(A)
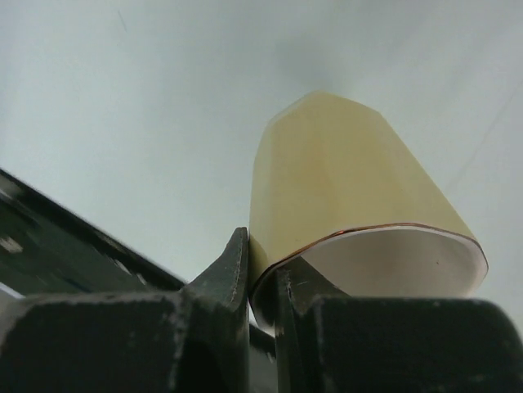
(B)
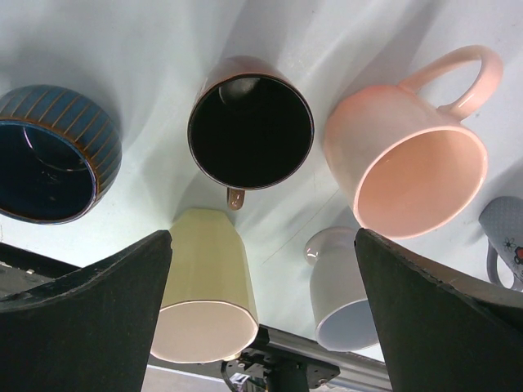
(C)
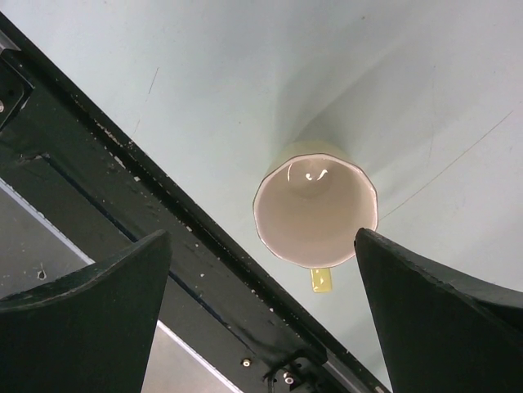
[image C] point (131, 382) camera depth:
4.1 inches
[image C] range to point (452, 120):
11.3 inches
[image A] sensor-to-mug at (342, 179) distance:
4.3 inches
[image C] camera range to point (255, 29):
11.2 inches
